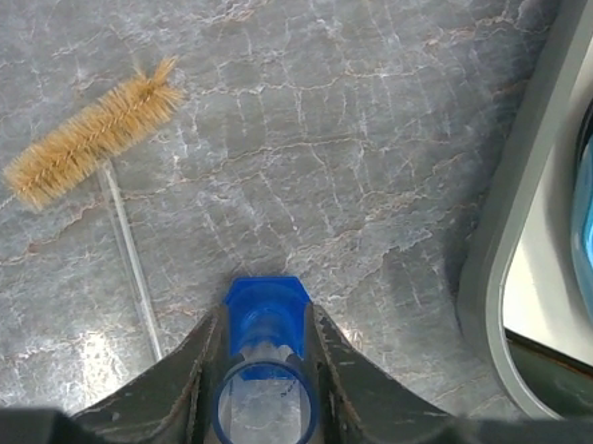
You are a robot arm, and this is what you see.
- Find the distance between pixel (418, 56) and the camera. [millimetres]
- Maybe 294 mm.
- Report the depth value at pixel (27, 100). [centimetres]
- Looks like 25.2 cm.
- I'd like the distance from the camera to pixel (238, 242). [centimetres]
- Maybe 26.7 cm.
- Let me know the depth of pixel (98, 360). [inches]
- That's 9.8 in.
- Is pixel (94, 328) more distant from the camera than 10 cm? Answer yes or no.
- Yes.
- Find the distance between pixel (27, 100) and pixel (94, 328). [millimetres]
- My estimate is 116 mm.
